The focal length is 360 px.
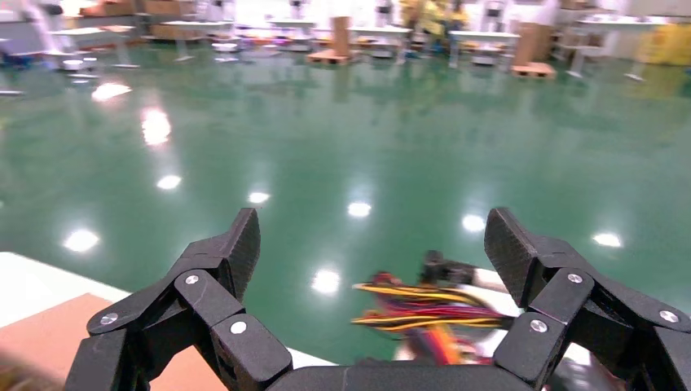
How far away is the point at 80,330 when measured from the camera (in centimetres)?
43.9

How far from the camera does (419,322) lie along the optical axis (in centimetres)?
32.8

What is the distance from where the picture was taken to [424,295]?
34.4 cm

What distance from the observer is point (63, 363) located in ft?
1.260

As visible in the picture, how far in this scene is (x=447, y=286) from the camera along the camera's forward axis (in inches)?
19.29

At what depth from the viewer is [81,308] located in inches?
18.98

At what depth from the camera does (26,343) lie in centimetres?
40.9

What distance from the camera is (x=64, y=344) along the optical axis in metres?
0.413

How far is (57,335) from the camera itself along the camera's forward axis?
42.6 centimetres
